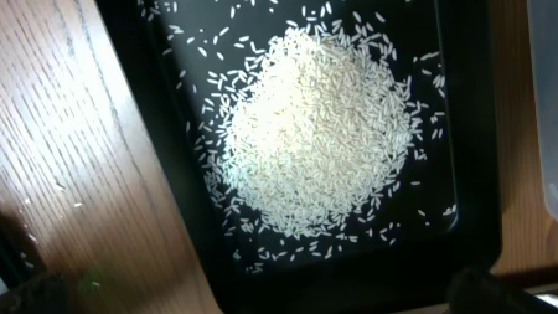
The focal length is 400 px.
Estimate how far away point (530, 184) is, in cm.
27.7
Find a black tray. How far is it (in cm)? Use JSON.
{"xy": [382, 277], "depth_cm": 29.7}
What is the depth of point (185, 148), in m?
0.267
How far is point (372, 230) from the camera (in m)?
0.291
